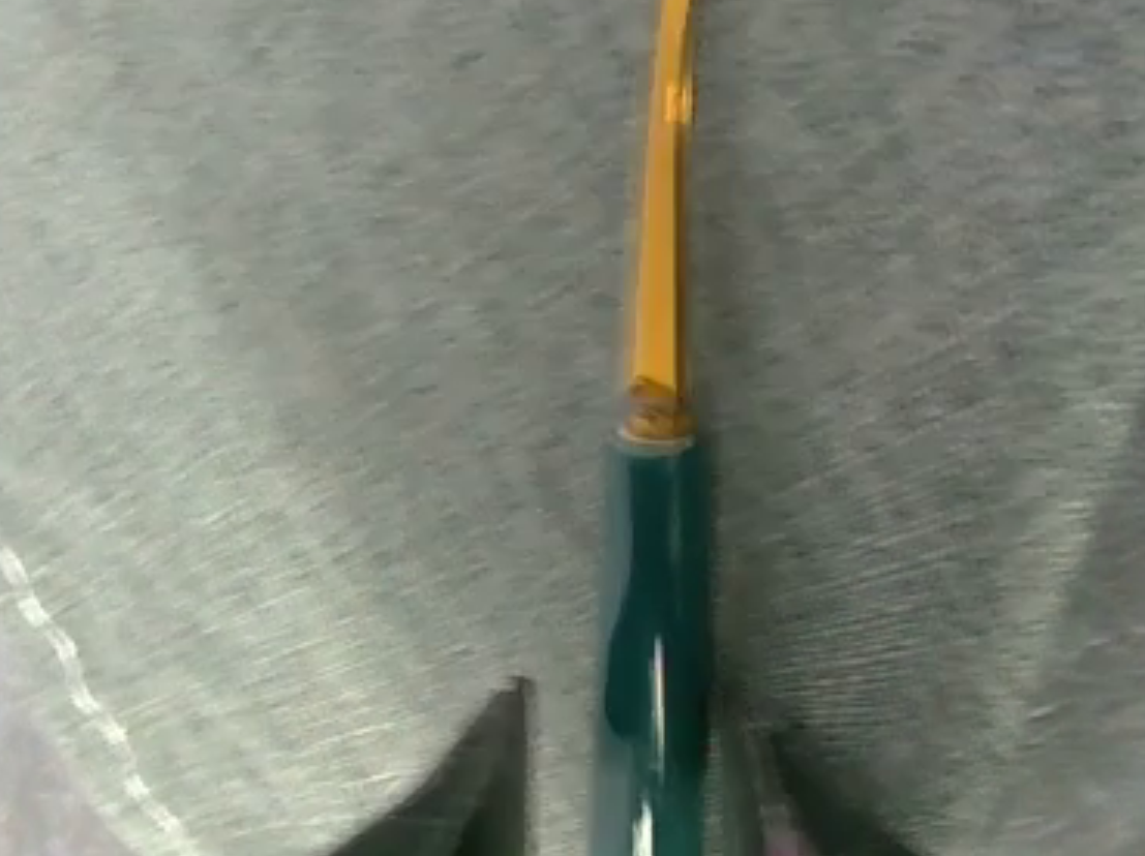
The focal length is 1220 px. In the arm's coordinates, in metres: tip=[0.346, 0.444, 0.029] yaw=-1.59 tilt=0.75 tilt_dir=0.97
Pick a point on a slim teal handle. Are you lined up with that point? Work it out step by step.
Slim teal handle: at (653, 724)
Spot straight below the gripper: (627, 717)
Gap right in the image ~ 0.003 m
Gap up in the image ~ 0.000 m
Image right, in the arm's axes = (cos(yaw), sin(yaw)) = (cos(-1.59), sin(-1.59)) = (-0.019, -1.000)
Image up, in the arm's axes = (-sin(yaw), cos(yaw)) = (1.000, -0.019)
Move = gap right * image right + gap up * image up = 0.003 * (-0.019, -1.000) + 0.000 * (1.000, -0.019) = (0.000, -0.003) m
New position = tip + move = (0.346, 0.444) + (0.000, -0.003) = (0.346, 0.441) m
Distance to move = sqrt(0.000**2 + (-0.003)**2) = 0.003 m
Lined up (within 0.02 m)? 0.003 < 0.02, so yes
